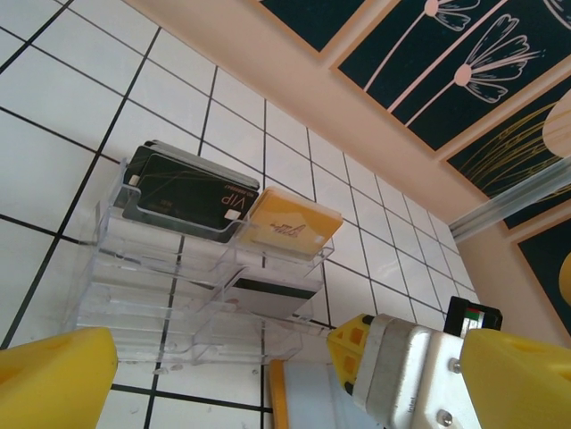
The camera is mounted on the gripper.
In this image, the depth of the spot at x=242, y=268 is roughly 27.8 cm.
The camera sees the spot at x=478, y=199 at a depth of 89.1 cm.
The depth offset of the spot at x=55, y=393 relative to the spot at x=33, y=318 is -16.2 cm.
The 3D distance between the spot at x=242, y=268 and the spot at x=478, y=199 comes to 81.3 cm.
